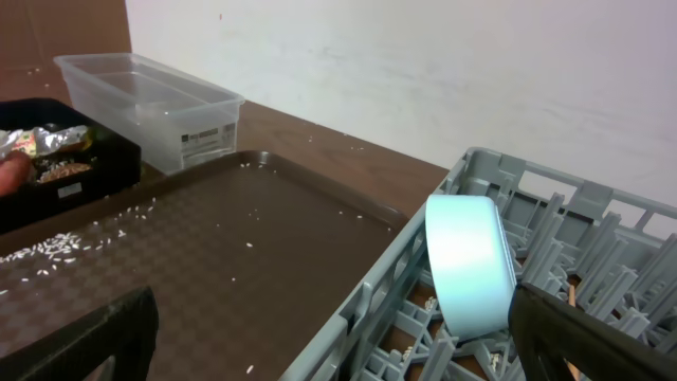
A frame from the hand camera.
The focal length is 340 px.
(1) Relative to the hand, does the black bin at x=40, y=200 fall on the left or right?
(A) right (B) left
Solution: B
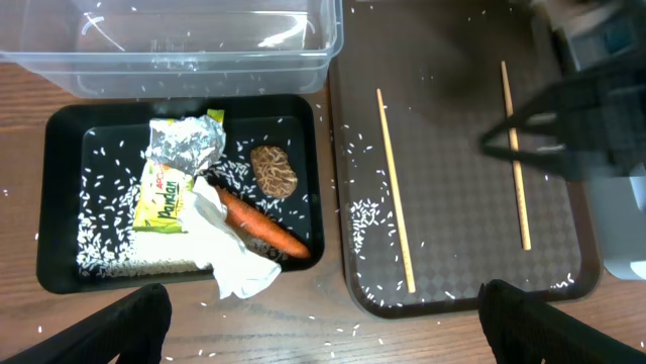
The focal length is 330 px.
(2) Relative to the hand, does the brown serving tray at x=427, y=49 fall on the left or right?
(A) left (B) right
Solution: B
